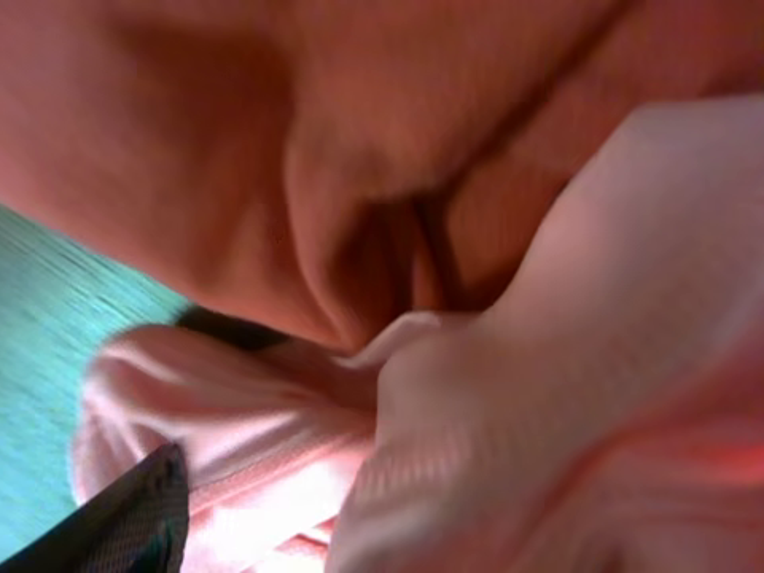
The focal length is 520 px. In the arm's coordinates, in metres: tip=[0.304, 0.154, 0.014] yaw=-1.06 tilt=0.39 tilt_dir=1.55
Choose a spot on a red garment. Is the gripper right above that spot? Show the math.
Red garment: pixel (314, 153)
Going straight down, the gripper lands at: (348, 451)
Error right in the picture ≈ -0.005 m
Error up in the picture ≈ 0.056 m
Picture right, in the arm's axes = (cos(yaw), sin(yaw)) = (cos(-1.06), sin(-1.06)) = (0.489, -0.872)
Picture up, in the arm's axes = (-sin(yaw), cos(yaw)) = (0.872, 0.489)
Move = error right · picture right + error up · picture up = -0.005 · (0.489, -0.872) + 0.056 · (0.872, 0.489) = (0.046, 0.032) m
New position = tip + move = (0.304, 0.154) + (0.046, 0.032) = (0.350, 0.186) m
Distance to move = √(0.046² + 0.032²) = 0.056 m
Lined up (within 0.02 m)? 0.056 ≥ 0.02, so no
